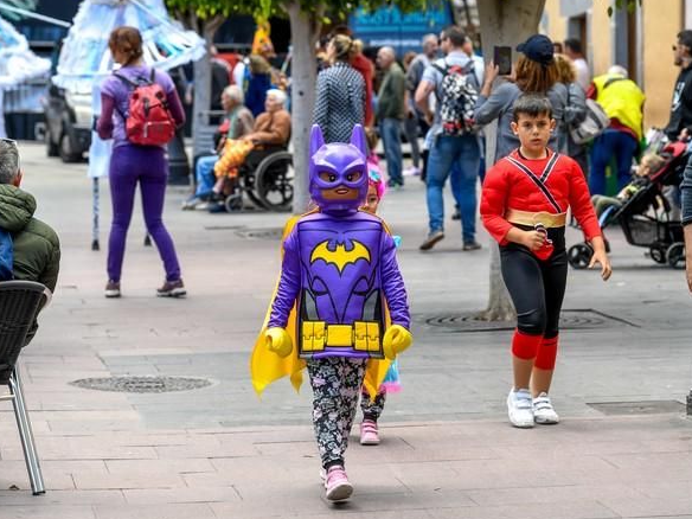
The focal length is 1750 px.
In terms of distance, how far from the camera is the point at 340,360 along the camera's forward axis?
6524mm

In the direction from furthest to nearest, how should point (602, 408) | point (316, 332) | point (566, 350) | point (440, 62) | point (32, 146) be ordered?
point (32, 146) > point (440, 62) > point (566, 350) > point (602, 408) > point (316, 332)

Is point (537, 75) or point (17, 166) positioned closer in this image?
point (17, 166)

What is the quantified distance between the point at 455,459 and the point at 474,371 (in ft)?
7.53

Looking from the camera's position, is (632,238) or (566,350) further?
(632,238)

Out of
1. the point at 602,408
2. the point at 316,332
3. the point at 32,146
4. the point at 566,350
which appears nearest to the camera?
the point at 316,332

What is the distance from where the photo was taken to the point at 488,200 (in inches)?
317

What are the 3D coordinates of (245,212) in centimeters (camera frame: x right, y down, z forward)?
(-120, -56, 2098)

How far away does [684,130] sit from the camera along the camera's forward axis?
1478 cm

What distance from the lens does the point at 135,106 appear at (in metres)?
12.8

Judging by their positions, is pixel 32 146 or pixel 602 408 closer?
pixel 602 408

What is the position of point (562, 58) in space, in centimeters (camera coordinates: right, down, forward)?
(145, -135, 1178)

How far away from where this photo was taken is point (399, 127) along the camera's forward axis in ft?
79.1

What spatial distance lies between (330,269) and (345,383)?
0.44 metres

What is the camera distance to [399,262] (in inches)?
595

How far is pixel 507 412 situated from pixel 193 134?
52.4 ft

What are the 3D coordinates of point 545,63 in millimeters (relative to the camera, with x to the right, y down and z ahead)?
(1087, -1068, 9539)

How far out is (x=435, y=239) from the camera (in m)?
16.1

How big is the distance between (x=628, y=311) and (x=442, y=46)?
8486 millimetres

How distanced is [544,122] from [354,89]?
6177 mm

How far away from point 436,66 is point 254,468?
9.80 meters

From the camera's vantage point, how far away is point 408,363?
9.86 meters

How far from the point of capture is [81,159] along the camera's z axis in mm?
32251
